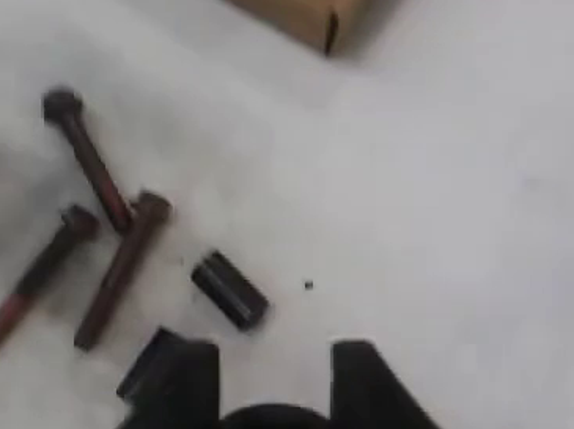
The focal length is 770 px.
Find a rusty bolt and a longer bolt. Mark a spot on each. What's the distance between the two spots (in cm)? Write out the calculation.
Rusty bolt: pixel (63, 107), depth ≈ 36.8 cm
Longer bolt: pixel (151, 206), depth ≈ 35.3 cm
Gap in the image plane ≈ 6.4 cm
Depth gap = 36.8 − 35.3 = 1.5 cm
Total distance = √(gap in the image plane² + depth gap²) = √(6.4² + 1.5²) = 6.6 cm
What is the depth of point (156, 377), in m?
0.328
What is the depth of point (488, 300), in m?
0.349
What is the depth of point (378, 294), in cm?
35.2
